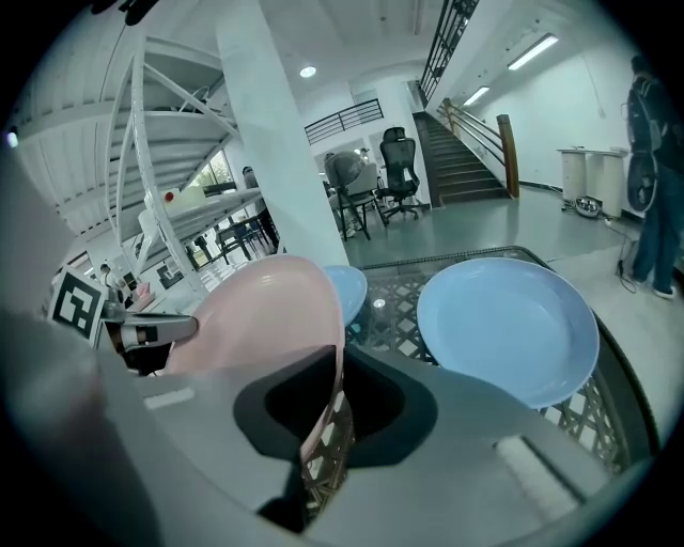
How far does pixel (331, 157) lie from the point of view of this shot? 4.9 feet
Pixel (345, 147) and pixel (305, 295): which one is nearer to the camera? Pixel (305, 295)
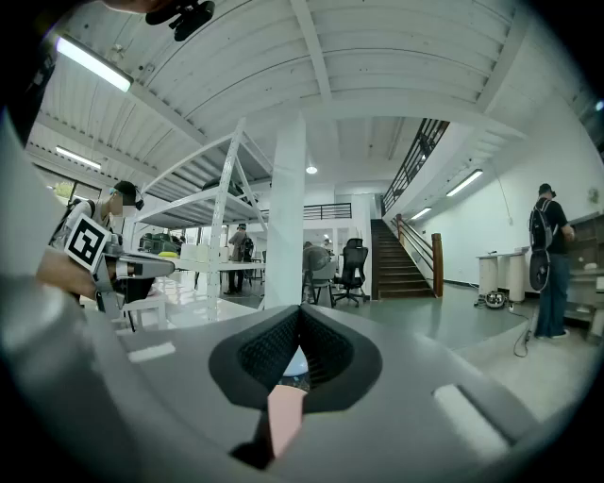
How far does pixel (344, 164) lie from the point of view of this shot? 21.9 feet
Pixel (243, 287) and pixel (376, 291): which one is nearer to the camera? Pixel (376, 291)
